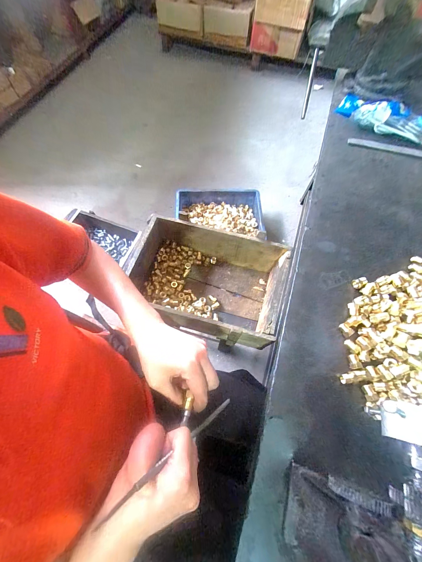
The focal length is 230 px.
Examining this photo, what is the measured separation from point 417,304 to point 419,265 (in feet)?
0.37

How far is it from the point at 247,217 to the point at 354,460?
0.99m

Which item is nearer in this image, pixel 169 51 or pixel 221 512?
pixel 221 512

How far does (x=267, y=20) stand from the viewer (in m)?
1.59

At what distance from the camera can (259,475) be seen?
0.32 m

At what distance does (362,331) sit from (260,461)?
0.874 ft

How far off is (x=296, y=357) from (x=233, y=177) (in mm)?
1375

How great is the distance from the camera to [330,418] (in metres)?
0.35

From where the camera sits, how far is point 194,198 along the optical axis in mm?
1174

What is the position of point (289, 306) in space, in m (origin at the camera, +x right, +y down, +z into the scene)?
(0.147, 0.049, 0.429)

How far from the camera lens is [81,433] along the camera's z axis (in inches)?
9.14

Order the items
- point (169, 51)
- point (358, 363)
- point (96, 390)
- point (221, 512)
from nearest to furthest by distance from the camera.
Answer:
point (96, 390) → point (358, 363) → point (221, 512) → point (169, 51)

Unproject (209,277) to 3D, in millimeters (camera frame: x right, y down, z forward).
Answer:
(-4, -11, 665)

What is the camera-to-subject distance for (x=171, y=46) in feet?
6.69

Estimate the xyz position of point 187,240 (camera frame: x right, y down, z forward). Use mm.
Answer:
(-64, -112, 633)

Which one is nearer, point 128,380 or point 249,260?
point 128,380

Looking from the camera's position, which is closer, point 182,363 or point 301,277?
point 182,363

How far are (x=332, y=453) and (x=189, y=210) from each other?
3.490 feet

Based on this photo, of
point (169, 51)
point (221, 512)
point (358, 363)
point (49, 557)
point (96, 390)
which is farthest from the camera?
point (169, 51)

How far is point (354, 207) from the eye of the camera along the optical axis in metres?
0.52

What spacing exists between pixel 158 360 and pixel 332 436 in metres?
0.29

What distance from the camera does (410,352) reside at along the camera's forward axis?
34.7cm

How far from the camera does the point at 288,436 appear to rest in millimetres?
339
